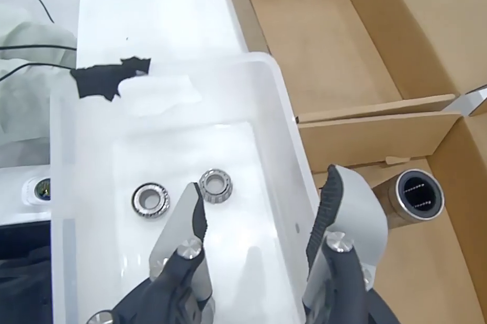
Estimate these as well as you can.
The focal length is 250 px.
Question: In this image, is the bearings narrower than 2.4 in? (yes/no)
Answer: yes

